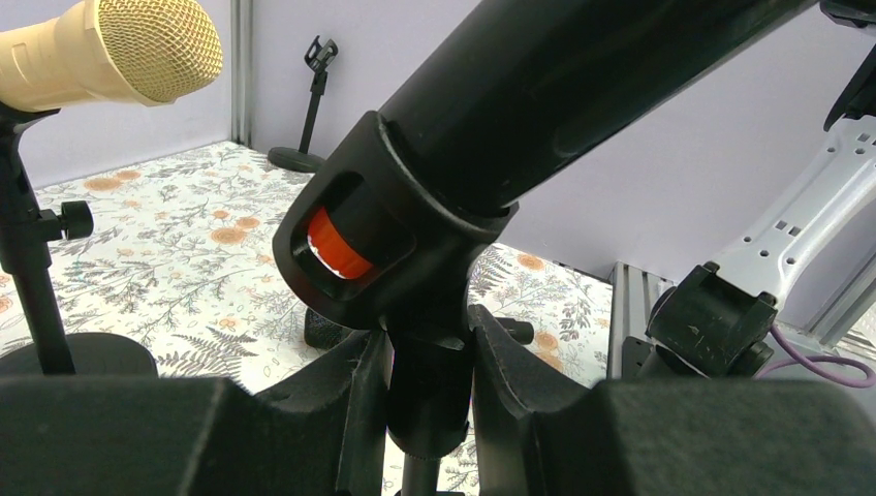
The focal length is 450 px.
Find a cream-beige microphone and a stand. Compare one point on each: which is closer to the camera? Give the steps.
Cream-beige microphone: at (126, 51), depth ≈ 18.0 cm
Stand: at (290, 159), depth ≈ 75.0 cm
Depths: 18.0 < 75.0
Answer: cream-beige microphone
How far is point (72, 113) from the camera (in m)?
0.576
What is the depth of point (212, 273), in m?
0.473
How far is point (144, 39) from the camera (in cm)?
18.0
